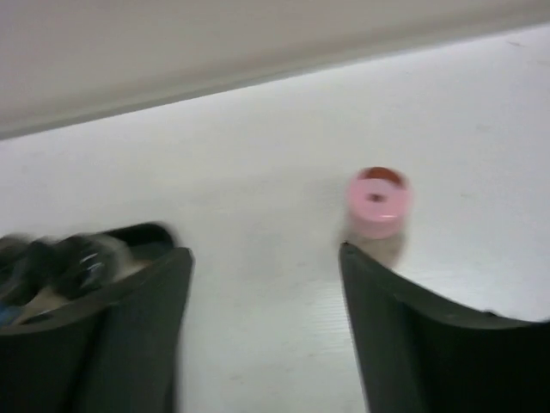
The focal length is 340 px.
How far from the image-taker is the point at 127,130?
1.642 feet

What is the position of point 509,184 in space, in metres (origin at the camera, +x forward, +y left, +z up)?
(0.340, -0.237, 0.025)

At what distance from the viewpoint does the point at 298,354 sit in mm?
312

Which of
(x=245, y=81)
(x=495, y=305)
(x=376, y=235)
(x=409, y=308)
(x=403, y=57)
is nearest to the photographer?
(x=409, y=308)

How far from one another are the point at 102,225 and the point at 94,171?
96 millimetres

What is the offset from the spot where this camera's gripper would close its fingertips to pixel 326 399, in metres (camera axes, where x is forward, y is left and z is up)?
(0.142, -0.048, -0.146)

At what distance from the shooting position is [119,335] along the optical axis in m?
0.081

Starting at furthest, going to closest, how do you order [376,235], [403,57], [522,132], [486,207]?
[403,57], [522,132], [486,207], [376,235]

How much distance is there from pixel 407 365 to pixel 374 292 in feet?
0.083

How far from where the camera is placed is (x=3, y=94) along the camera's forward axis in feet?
1.678

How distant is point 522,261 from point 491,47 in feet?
0.929

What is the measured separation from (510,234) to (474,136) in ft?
0.389

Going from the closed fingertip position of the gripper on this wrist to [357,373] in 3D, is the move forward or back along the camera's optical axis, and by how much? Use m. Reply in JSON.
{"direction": "forward", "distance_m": 0.146}

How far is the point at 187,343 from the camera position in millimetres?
339

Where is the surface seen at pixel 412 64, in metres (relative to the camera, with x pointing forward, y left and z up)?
(0.439, -0.179, 0.190)

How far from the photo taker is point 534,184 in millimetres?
335

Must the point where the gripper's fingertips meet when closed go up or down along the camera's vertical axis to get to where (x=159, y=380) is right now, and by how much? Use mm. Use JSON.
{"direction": "down", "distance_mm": 35}

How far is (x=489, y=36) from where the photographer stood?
1.422ft

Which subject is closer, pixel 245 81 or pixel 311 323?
pixel 311 323

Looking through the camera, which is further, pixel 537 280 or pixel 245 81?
pixel 245 81

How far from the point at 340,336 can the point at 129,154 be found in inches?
14.59

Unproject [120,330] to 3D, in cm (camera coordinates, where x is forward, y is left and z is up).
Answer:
(8.2, 3.8, -3.0)

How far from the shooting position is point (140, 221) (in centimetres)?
41.9

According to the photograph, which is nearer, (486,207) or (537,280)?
(537,280)

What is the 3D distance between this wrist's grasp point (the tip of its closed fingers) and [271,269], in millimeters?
210

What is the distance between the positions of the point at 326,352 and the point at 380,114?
28.1 cm

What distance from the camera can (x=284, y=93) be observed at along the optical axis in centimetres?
46.5
